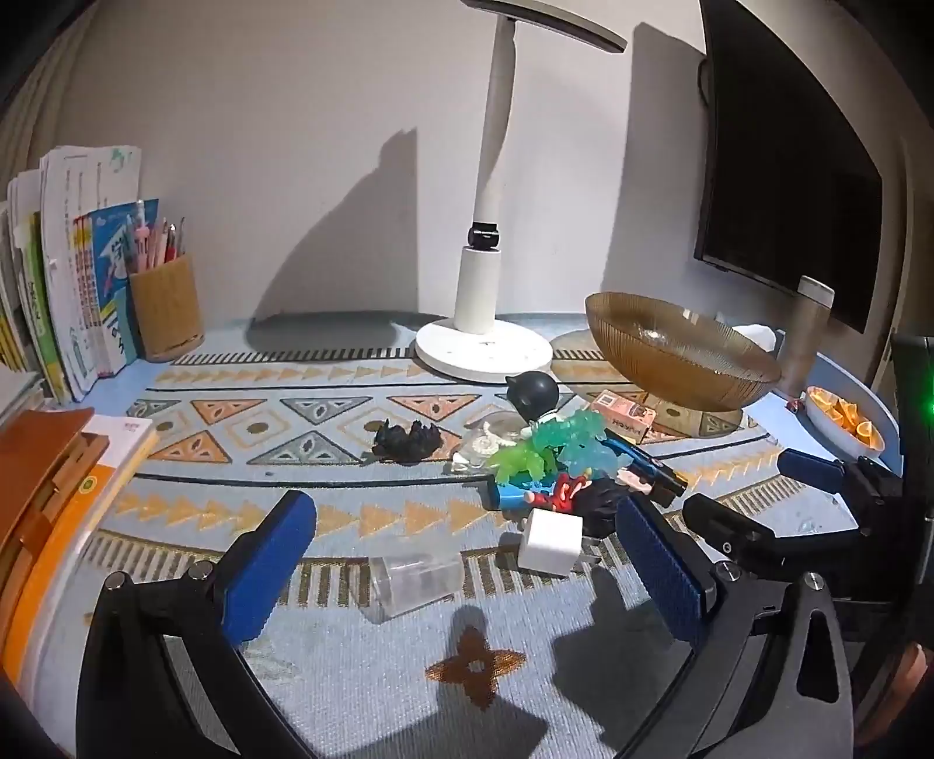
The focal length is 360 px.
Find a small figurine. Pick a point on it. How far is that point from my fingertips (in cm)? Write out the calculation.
Where the fingertips would meet: at (462, 483), depth ≈ 13.1 cm
Small figurine: at (394, 444), depth ≈ 23.6 cm
Ahead = object depth − fingertip depth = 23.6 − 13.1 = 10.5 cm
Right of the fingertips ≈ -4.6 cm
Down from the fingertips ≈ 0.2 cm
Distance = √(ahead² + right² + down²) = √(10.5² + (-4.6)² + 0.2²) = 11.5 cm
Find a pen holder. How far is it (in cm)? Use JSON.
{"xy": [163, 291], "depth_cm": 30.2}
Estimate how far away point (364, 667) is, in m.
0.118
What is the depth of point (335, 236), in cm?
41.0
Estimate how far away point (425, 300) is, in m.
0.476
